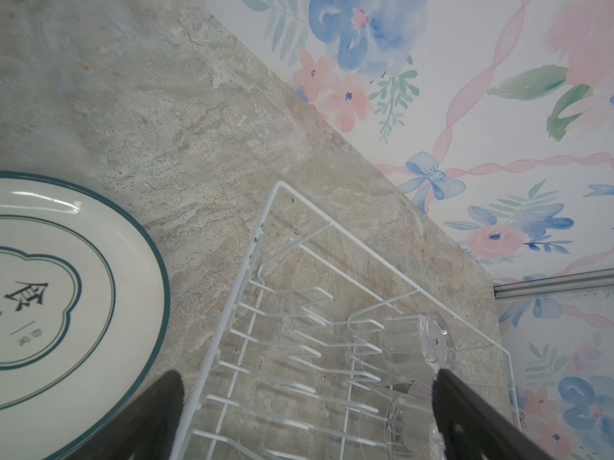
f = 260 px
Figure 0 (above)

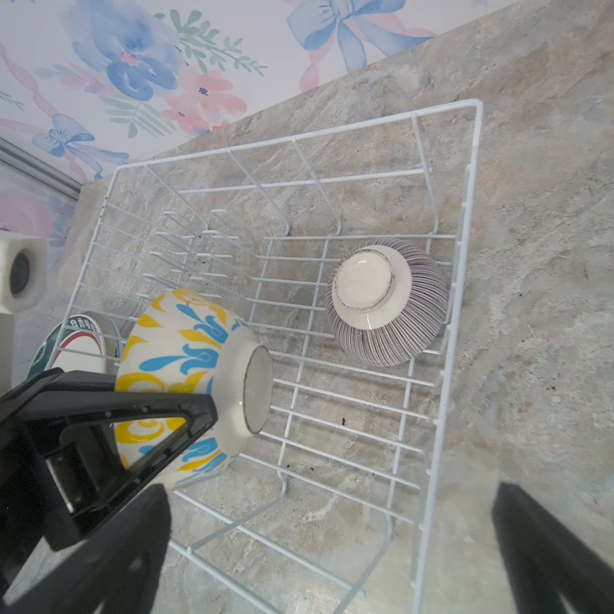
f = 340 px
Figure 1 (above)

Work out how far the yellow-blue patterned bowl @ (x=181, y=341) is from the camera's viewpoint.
19.2 centimetres
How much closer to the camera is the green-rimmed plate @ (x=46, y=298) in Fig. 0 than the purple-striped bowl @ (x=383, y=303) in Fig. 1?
8.3 centimetres
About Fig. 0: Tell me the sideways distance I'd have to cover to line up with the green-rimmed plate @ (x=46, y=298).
left 18.5 centimetres
